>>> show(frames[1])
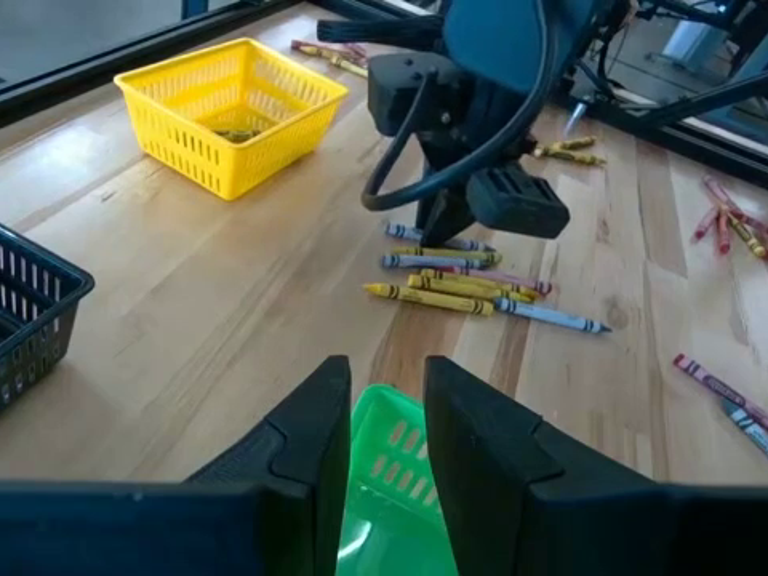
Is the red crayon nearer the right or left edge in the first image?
Right
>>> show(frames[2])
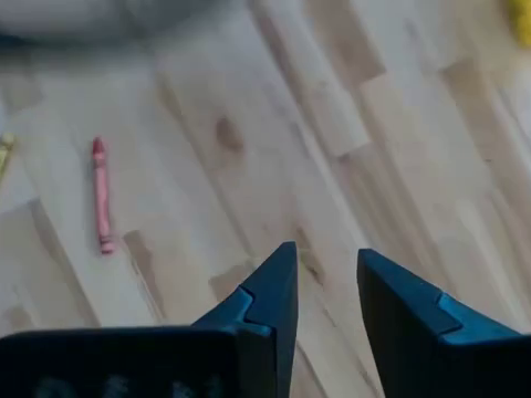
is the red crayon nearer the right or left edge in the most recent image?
Left
